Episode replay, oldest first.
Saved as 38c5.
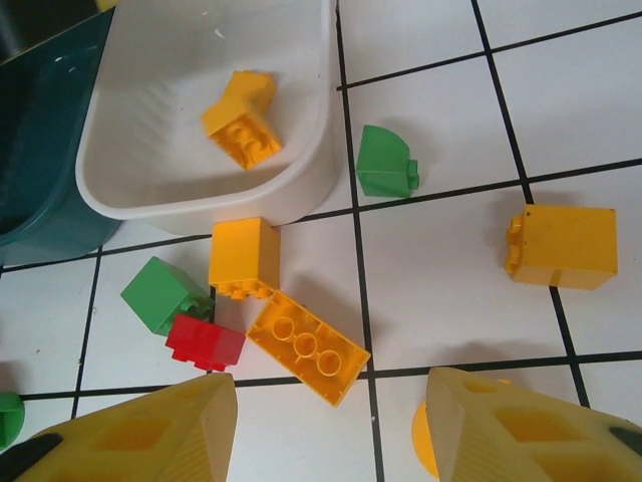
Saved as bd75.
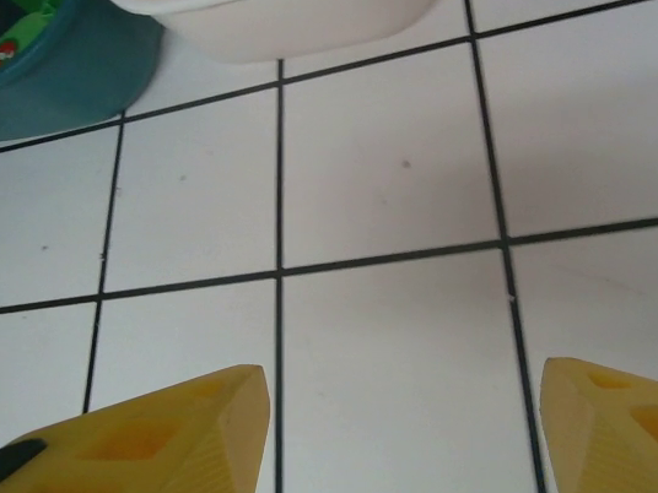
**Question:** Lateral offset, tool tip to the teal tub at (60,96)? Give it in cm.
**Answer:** left by 16.8

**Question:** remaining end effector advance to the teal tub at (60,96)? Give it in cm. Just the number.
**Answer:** 17.1

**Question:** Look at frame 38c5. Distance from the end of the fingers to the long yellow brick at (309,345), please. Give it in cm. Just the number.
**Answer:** 12.2

